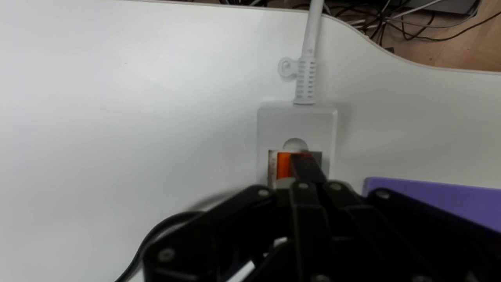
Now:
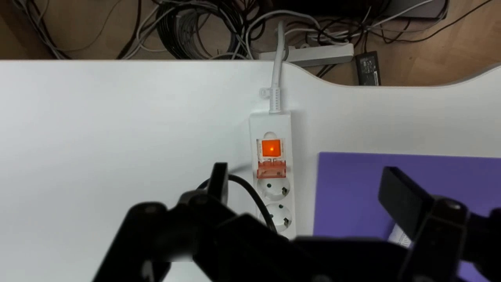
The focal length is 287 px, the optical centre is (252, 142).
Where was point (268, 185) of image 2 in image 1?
hidden
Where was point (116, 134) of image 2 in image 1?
[25, 121]
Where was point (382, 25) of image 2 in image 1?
[403, 18]
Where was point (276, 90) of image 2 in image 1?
[311, 63]
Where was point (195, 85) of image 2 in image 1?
[164, 46]
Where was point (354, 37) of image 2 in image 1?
[370, 29]
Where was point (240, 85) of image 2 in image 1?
[244, 51]
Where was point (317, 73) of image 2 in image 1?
hidden
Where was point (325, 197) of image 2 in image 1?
hidden
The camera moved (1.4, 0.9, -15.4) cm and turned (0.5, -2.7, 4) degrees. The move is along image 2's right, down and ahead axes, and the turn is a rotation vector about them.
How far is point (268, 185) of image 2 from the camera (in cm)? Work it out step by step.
In image 1: hidden, so can't triangulate
Depth: about 35.0 cm
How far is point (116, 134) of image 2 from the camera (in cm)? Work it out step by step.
In image 1: (25, 121)
Lens distortion: small
Corrected for the turn = (25, 121) rotated by (-0.5, 2.7, -4) degrees = (45, 139)
Shift in x = 45 - 116 = -71 px
Pixels from centre = 45 - 252 = -207 px
Depth = (focal length * move right - pixels from centre * move ahead) / shift = (287 * 1.4 - (-207) * (-15.4)) / (-71) = (401.8 - 3187.8) / (-71) = -2786 / (-71) = 39.2 cm
